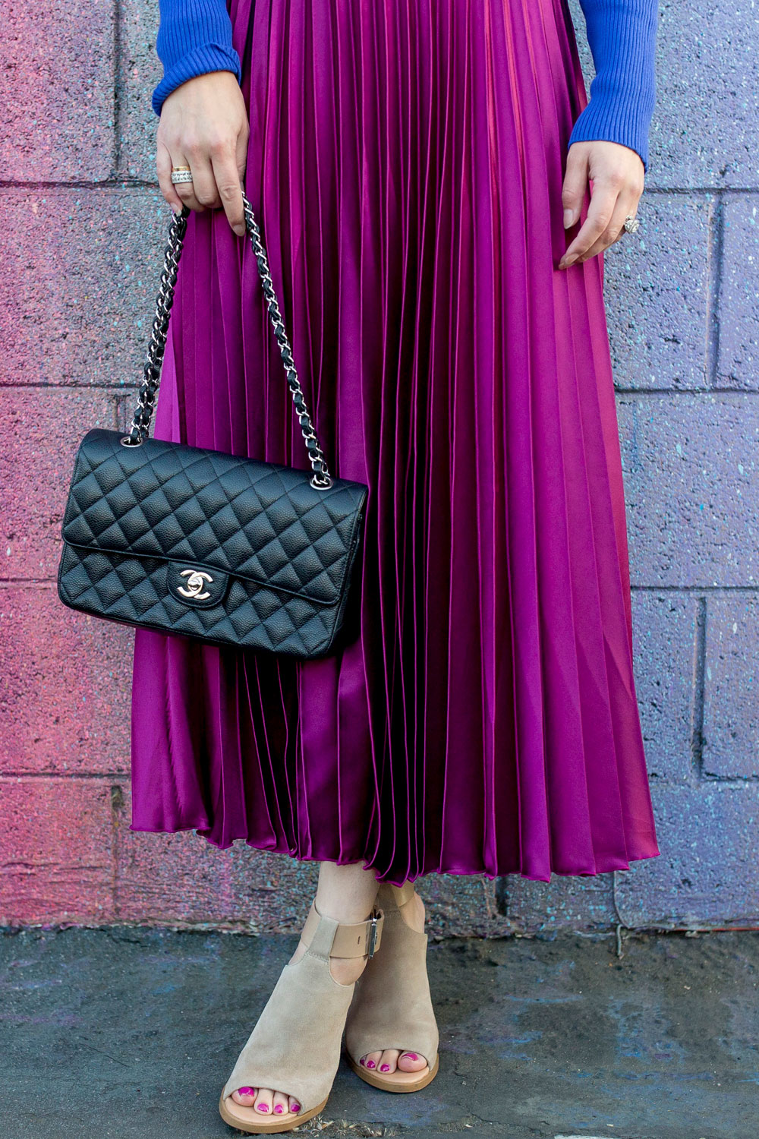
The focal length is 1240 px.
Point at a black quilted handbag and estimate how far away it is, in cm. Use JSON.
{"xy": [212, 519], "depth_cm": 101.4}
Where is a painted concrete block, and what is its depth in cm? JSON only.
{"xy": [659, 294], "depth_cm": 136.0}
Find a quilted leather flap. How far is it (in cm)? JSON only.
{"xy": [213, 512], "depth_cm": 101.3}
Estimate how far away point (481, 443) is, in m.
1.033
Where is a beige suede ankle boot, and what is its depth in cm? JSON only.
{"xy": [300, 1027], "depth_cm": 105.2}
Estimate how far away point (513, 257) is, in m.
1.021
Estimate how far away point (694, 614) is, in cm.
138.5
